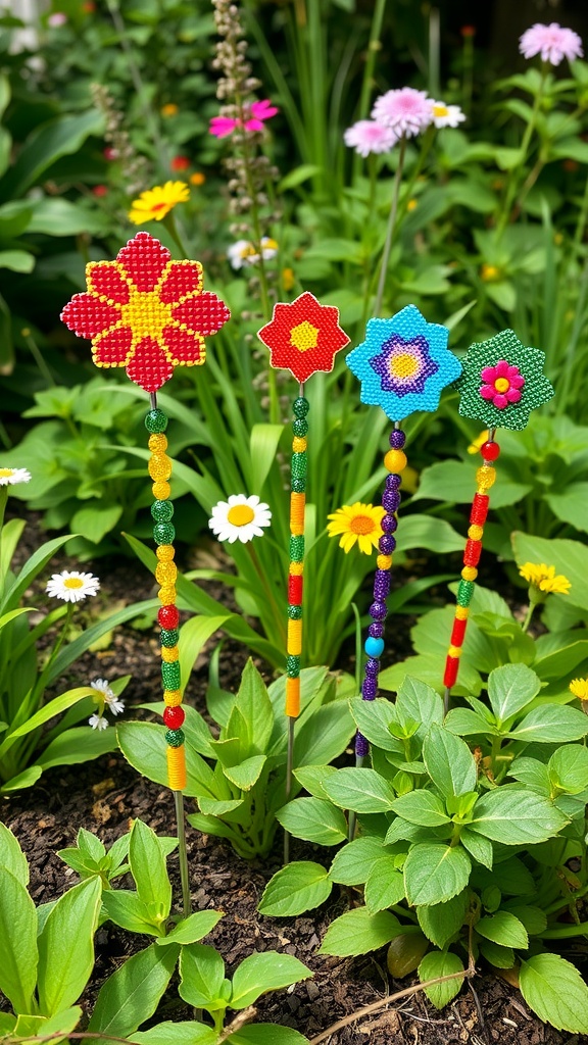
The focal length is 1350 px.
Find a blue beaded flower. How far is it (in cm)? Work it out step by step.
Position in the image: (404, 363)
Opposite edges: (375, 404), (432, 322)
Span in the image = √((432 − 375)² + (404 − 322)²) = 100 px
Physical span ≈ 5.5 cm
Depth = focal length × physical span ÷ span in the image = 1350 × 5.5 ÷ 100 = 74.2 cm
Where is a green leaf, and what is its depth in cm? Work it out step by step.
Position in the image: (68, 947)
Opposite edges: (50, 1014), (89, 878)
Span in the image = √((89 − 50)² + (1014 − 878)²) = 141 px
Physical span ≈ 7.4 cm
Depth = focal length × physical span ÷ span in the image = 1350 × 7.4 ÷ 141 = 70.9 cm
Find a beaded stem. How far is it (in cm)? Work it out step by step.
Position in the image: (381, 575)
Opposite edges: (359, 756), (396, 428)
Span in the image = √((396 − 359)² + (756 − 428)²) = 330 px
Physical span ≈ 19.2 cm
Depth = focal length × physical span ÷ span in the image = 1350 × 19.2 ÷ 330 = 78.5 cm
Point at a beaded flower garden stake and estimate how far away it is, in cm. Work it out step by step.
Position in the image: (151, 347)
Opposite edges: (140, 232), (187, 911)
Span in the image = √((187 − 140)² + (911 − 232)²) = 681 px
Physical span ≈ 34.9 cm
Depth = focal length × physical span ÷ span in the image = 1350 × 34.9 ÷ 681 = 69.2 cm
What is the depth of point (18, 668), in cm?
89.2
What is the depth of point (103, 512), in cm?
107.2
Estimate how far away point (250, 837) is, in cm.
83.5
